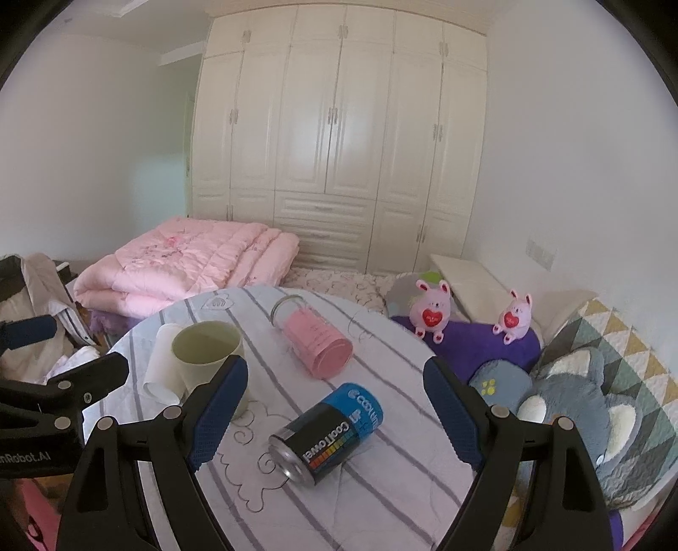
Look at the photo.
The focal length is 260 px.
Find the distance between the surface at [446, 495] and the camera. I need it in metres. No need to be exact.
About 0.19 metres.

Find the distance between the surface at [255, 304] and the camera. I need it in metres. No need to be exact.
About 0.49 metres.

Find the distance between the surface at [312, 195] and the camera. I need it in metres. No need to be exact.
About 1.90 metres.

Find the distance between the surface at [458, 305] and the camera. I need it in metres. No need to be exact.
About 1.16 metres.

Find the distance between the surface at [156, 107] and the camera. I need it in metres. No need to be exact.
About 1.94 metres.

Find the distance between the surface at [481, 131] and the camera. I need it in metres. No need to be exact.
About 1.52 metres.

